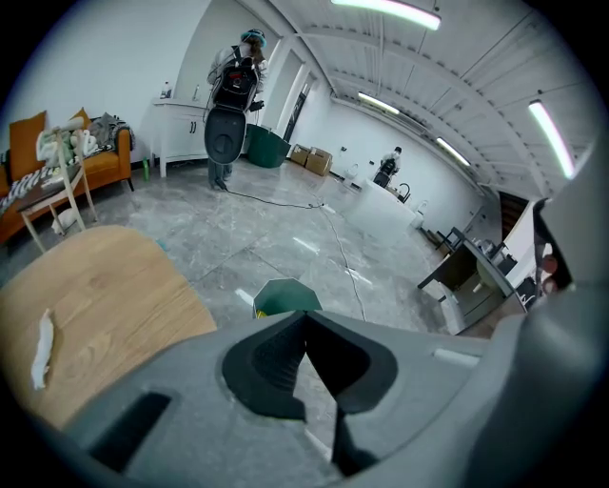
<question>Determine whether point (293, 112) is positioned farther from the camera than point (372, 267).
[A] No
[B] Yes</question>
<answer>B</answer>
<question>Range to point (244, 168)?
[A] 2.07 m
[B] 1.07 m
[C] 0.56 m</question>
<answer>A</answer>
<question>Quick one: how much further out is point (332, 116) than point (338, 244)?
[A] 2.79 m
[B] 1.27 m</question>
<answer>A</answer>
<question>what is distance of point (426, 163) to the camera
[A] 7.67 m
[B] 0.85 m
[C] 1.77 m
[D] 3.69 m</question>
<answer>D</answer>
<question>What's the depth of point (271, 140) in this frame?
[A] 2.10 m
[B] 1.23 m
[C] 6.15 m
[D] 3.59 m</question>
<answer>A</answer>
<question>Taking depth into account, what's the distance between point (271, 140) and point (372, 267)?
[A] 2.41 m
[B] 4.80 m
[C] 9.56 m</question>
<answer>A</answer>
